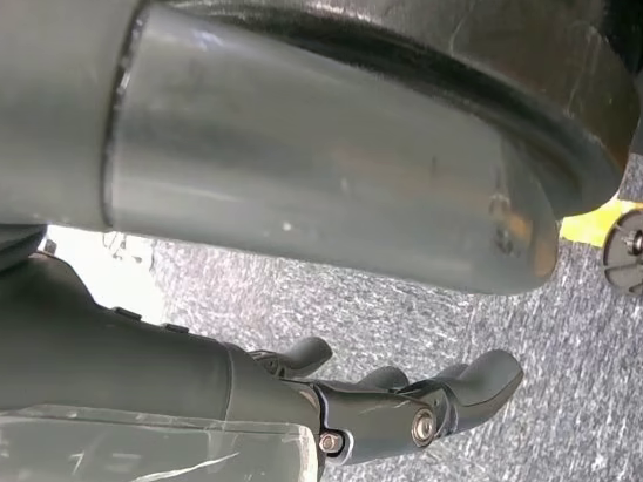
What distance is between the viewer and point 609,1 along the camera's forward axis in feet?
0.285

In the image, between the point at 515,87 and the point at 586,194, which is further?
the point at 586,194

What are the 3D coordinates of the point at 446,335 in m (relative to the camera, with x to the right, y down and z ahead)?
(0.178, 0.134, 0.698)

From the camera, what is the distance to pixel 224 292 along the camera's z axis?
1112 millimetres

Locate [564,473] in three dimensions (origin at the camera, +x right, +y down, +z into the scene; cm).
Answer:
(27.8, 26.6, 54.3)

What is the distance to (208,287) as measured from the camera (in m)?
1.144

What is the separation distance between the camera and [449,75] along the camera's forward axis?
7.8 centimetres

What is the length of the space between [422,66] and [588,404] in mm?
583

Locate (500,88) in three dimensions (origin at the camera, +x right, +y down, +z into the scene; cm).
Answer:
(2.8, -2.4, 7.7)

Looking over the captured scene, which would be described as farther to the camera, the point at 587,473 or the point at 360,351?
the point at 360,351

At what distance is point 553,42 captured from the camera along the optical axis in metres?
0.076

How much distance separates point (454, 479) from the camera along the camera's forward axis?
64.4 centimetres

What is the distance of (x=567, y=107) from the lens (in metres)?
0.079

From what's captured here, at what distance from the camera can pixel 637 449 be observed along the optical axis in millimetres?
491

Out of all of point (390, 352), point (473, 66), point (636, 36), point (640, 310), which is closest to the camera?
point (473, 66)

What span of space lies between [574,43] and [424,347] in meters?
0.681

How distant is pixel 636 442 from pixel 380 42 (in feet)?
1.907

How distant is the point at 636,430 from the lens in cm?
49.5

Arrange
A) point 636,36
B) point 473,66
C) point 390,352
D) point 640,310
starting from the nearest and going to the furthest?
point 473,66 < point 636,36 < point 640,310 < point 390,352

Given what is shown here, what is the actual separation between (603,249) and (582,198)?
0.507m

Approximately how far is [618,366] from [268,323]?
649mm

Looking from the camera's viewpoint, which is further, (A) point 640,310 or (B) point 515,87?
(A) point 640,310

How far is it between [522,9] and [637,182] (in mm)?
580
